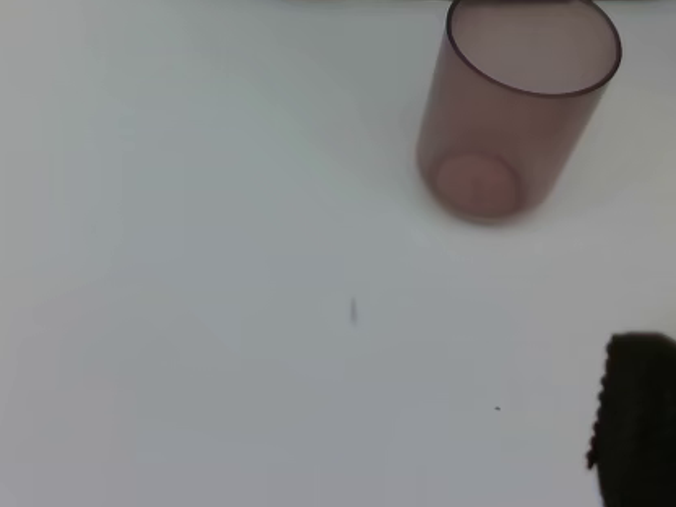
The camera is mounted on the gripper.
> Does dragging the mauve cup leftward take it away from the middle of the image?
no
> Nudging the mauve cup sideways with fingers on its right side in the camera's view: toward the gripper or away from the gripper?
toward the gripper
